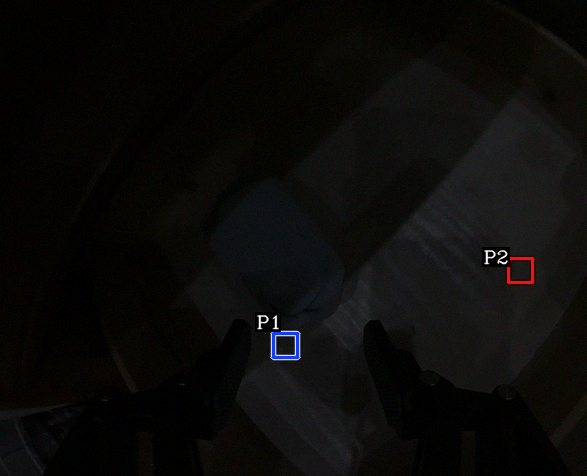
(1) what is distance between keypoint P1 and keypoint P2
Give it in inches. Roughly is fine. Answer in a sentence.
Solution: I get 6 in.
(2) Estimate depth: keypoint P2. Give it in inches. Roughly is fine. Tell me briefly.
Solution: Around 5 in.
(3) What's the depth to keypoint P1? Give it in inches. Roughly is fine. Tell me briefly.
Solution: About 6 in from the camera.
